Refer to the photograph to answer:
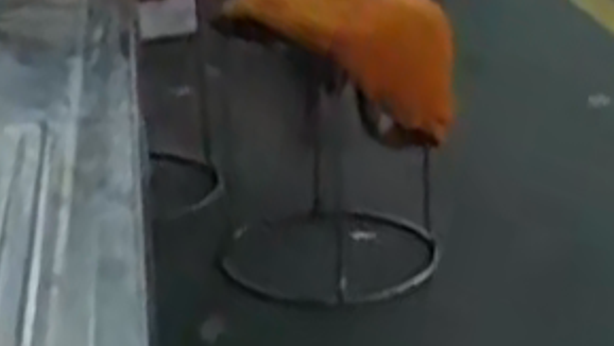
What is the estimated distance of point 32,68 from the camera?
98.5 centimetres

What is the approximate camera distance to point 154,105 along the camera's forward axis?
2751 mm

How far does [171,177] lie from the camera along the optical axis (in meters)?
2.578

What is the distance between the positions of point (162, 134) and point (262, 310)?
2.661ft

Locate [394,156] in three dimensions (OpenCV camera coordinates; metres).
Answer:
(0.142, -0.028, 2.214)

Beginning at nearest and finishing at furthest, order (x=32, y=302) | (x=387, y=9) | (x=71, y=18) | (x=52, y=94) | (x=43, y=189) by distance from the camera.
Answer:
(x=32, y=302), (x=43, y=189), (x=52, y=94), (x=71, y=18), (x=387, y=9)

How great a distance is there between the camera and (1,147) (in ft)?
2.691

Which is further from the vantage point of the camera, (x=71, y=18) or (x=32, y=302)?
(x=71, y=18)

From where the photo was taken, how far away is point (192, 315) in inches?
73.42

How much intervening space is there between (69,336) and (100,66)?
38.7 cm

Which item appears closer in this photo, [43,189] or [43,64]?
[43,189]

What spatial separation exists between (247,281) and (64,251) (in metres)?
1.433

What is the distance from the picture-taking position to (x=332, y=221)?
7.741 feet

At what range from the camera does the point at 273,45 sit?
2.058 m

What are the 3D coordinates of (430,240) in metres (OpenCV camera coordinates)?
(0.214, 0.118, 2.357)

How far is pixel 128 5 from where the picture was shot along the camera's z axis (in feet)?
3.812

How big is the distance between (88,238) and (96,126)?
0.162m

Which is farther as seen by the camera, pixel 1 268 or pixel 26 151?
pixel 26 151

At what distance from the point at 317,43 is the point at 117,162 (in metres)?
1.232

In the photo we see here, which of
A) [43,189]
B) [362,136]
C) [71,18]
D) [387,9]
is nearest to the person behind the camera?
[43,189]

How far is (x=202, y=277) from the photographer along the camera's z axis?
2038 mm

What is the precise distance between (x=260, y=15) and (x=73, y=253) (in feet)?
4.564

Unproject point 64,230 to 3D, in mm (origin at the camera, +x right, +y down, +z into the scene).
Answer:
(-130, 31, 721)
